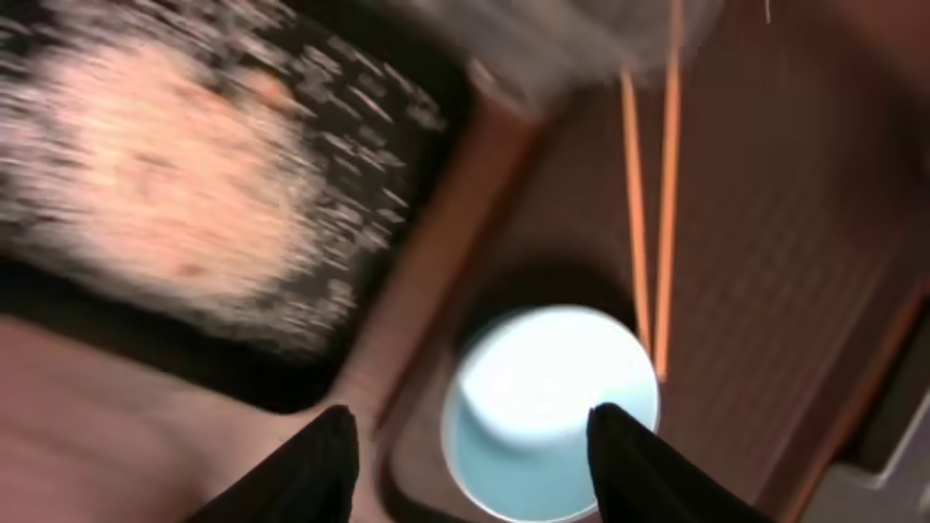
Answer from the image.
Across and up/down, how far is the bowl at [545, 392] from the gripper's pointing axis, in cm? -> right 4.8 cm, then down 12.9 cm
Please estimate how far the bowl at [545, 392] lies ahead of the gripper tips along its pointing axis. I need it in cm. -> 15.5 cm
